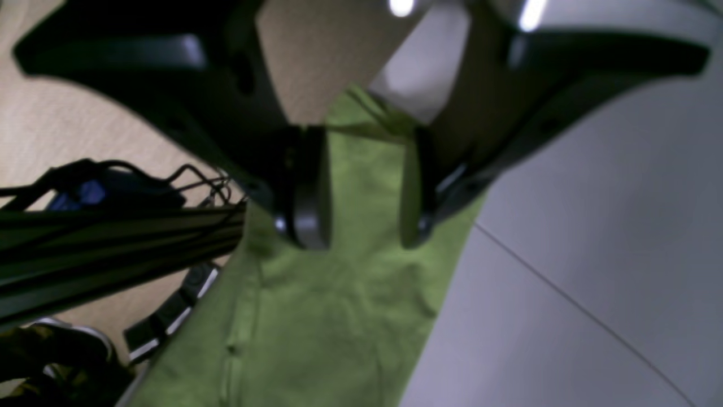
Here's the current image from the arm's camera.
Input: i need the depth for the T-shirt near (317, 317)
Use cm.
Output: 19.7
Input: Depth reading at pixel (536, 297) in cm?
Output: 19.4
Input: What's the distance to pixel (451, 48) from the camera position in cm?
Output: 20.3
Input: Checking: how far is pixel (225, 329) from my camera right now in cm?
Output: 19.2
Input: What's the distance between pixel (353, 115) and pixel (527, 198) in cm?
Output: 12.9
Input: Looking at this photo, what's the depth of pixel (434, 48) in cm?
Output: 20.4
